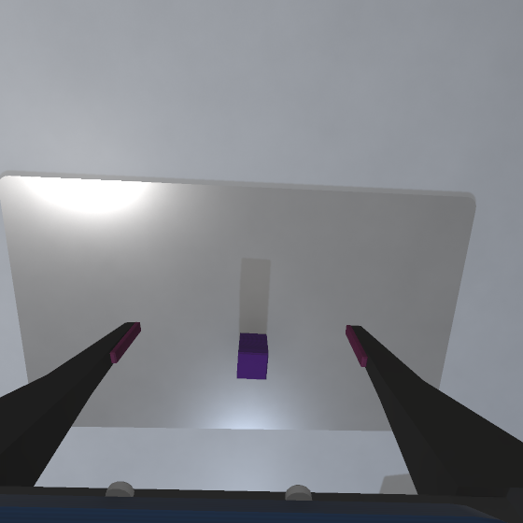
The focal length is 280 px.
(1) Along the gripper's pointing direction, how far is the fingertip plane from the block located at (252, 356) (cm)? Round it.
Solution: 6 centimeters
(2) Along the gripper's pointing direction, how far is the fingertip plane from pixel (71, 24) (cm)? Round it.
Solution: 11 centimeters
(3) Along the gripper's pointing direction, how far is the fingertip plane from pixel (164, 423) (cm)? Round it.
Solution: 8 centimeters
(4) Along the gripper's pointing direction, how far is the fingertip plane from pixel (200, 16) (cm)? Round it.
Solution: 12 centimeters
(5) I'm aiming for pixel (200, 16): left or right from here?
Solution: left
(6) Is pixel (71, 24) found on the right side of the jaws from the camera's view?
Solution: no
